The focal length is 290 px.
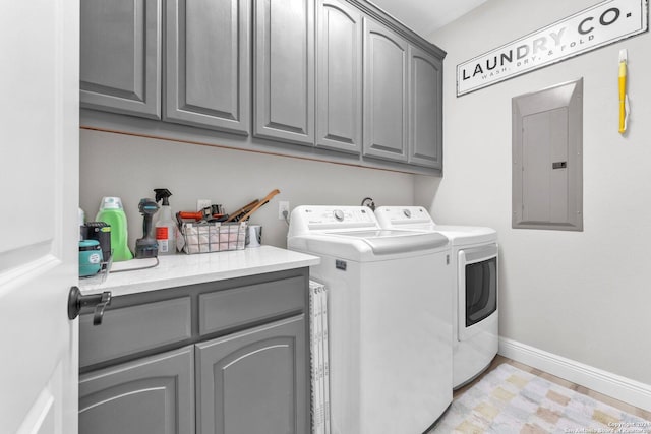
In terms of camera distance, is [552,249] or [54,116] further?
[552,249]

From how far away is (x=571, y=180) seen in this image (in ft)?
6.17

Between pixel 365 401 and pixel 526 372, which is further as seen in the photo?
pixel 526 372

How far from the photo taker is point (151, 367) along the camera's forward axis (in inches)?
36.2

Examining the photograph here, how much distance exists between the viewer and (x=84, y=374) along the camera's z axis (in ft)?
2.70

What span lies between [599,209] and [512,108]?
901mm

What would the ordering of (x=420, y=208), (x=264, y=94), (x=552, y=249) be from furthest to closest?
(x=420, y=208) → (x=552, y=249) → (x=264, y=94)

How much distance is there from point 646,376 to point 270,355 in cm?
209

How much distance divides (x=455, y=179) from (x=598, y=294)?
1213 mm

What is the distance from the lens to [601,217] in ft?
5.82

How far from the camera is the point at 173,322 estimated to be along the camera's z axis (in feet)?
3.16

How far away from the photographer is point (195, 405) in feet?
3.29

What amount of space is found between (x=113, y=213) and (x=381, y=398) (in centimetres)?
141

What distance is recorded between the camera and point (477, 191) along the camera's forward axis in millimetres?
2365

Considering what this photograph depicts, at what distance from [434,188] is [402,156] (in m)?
0.68

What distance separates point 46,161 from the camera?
43 centimetres

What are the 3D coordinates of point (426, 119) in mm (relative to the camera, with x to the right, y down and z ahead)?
(833, -803, 2393)

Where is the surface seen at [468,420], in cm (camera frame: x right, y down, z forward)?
(76, 109, 155)

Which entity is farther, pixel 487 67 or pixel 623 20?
pixel 487 67

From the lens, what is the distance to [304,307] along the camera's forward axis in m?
1.30

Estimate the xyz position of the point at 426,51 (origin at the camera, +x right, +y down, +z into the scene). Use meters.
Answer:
(0.83, -1.37, 2.39)

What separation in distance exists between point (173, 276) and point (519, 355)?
2.38 metres

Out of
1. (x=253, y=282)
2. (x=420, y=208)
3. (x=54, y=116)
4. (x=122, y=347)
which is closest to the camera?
(x=54, y=116)
